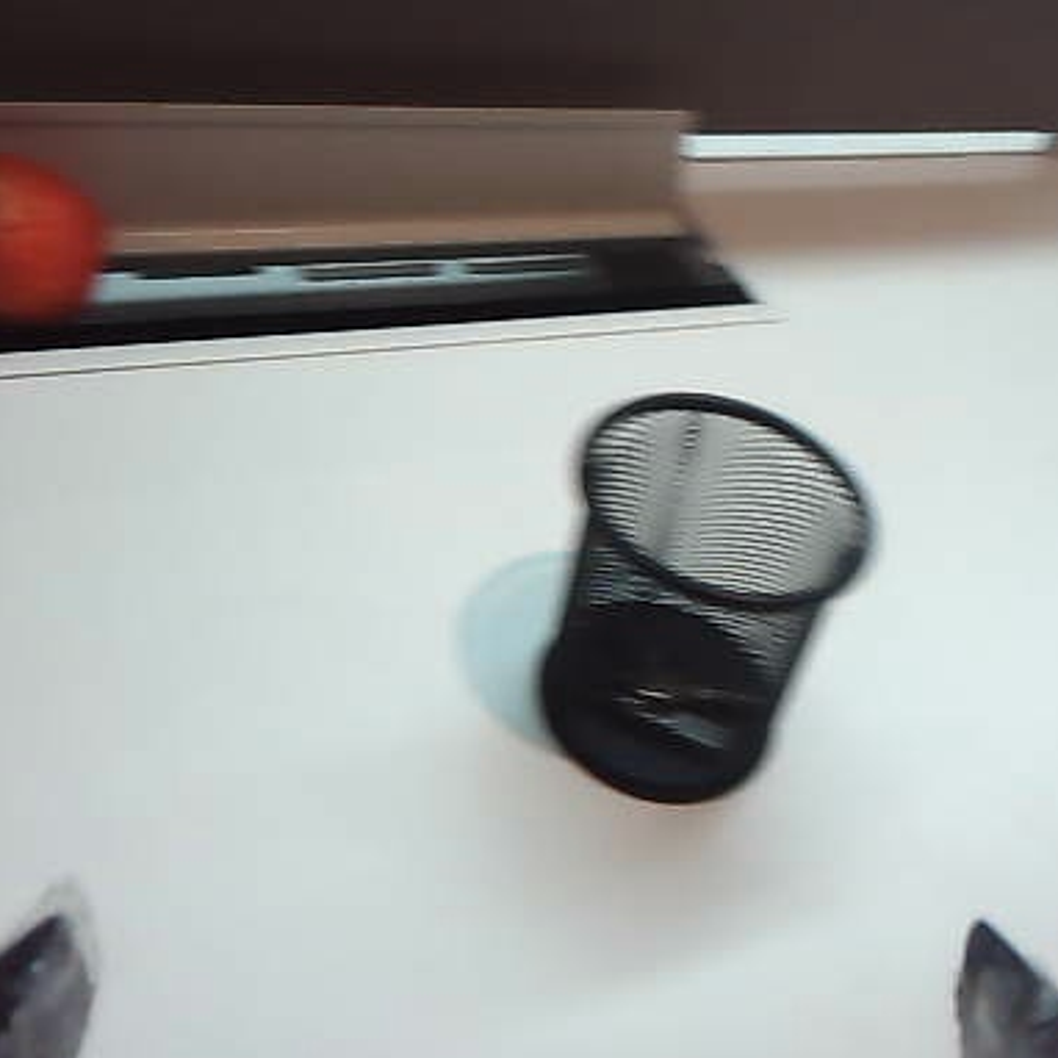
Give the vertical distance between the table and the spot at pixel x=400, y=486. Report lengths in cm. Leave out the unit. 0.0
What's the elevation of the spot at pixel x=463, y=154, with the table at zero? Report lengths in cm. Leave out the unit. 3.5
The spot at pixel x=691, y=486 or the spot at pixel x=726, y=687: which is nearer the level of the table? spot at pixel x=726, y=687
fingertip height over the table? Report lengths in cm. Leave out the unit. 23.7
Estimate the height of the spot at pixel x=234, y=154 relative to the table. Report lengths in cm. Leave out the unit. 3.5
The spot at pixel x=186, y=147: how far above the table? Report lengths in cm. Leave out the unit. 3.9
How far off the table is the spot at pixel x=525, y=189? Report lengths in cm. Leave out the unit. 1.6
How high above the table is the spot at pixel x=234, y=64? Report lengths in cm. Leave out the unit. 6.3
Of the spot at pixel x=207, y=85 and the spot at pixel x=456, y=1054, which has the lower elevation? spot at pixel x=456, y=1054
